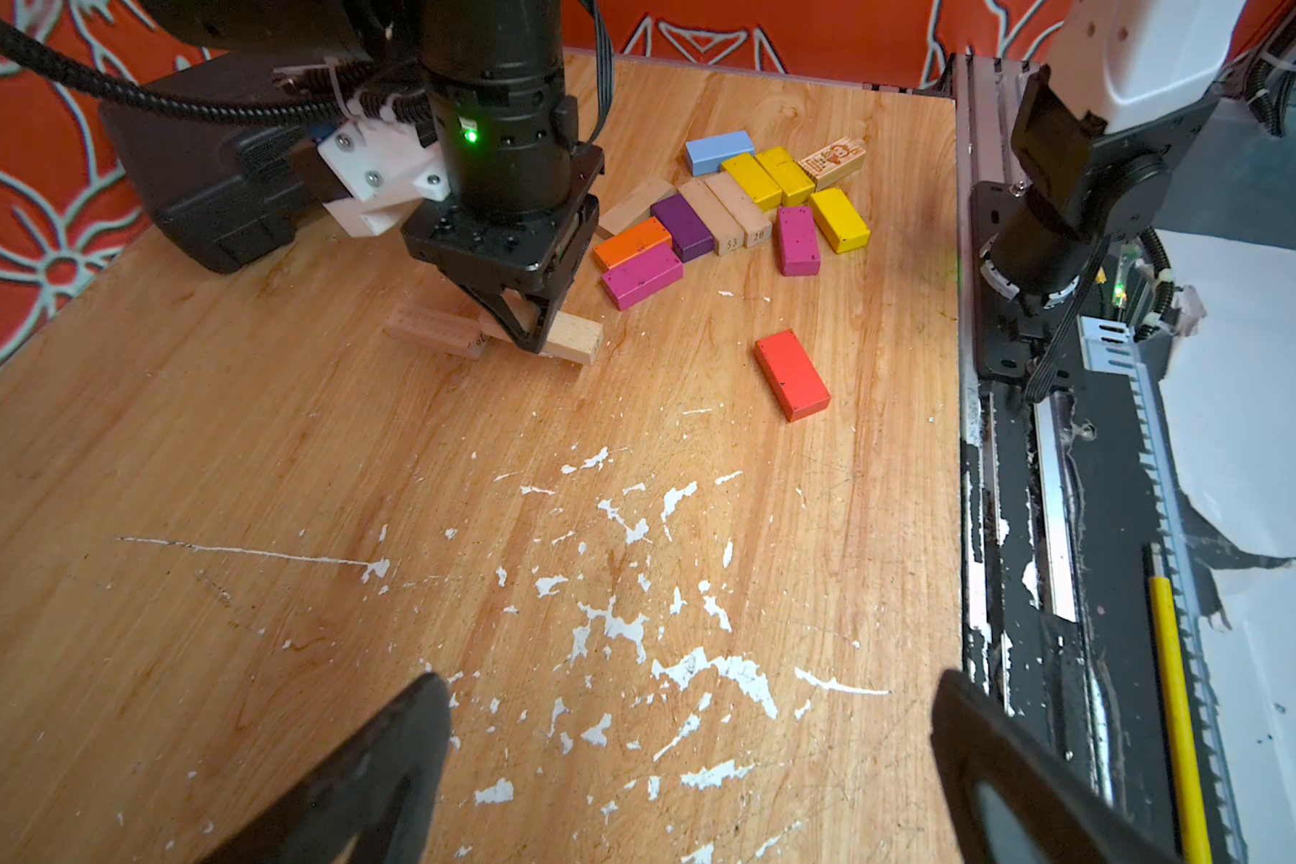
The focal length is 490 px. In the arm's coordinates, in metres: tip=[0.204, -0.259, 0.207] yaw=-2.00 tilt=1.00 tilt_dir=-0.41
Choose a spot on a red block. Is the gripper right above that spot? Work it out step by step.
Red block: pixel (785, 363)
Where the gripper would land: (704, 714)
Error right in the picture ~ 0.062 m
Error up in the picture ~ 0.203 m
Picture right, in the arm's axes = (cos(yaw), sin(yaw)) = (cos(-2.00), sin(-2.00)) = (-0.416, -0.909)
Picture up, in the arm's axes = (-sin(yaw), cos(yaw)) = (0.909, -0.416)
Move = error right * picture right + error up * picture up = 0.062 * (-0.416, -0.909) + 0.203 * (0.909, -0.416) = (0.159, -0.141) m
New position = tip + move = (0.204, -0.259) + (0.159, -0.141) = (0.363, -0.400) m
Distance to move = sqrt(0.159**2 + (-0.141)**2) = 0.213 m
Lined up (within 0.02 m)? 0.213 >= 0.02, so no
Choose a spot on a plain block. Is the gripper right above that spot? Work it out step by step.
Plain block: pixel (693, 242)
Where the gripper would land: (704, 714)
Error right in the picture ~ -0.003 m
Error up in the picture ~ 0.316 m
Picture right, in the arm's axes = (cos(yaw), sin(yaw)) = (cos(-2.00), sin(-2.00)) = (-0.416, -0.909)
Picture up, in the arm's axes = (-sin(yaw), cos(yaw)) = (0.909, -0.416)
Move = error right * picture right + error up * picture up = -0.003 * (-0.416, -0.909) + 0.316 * (0.909, -0.416) = (0.288, -0.129) m
New position = tip + move = (0.204, -0.259) + (0.288, -0.129) = (0.492, -0.388) m
Distance to move = sqrt(0.288**2 + (-0.129)**2) = 0.316 m
Lined up (within 0.02 m)? 0.316 >= 0.02, so no
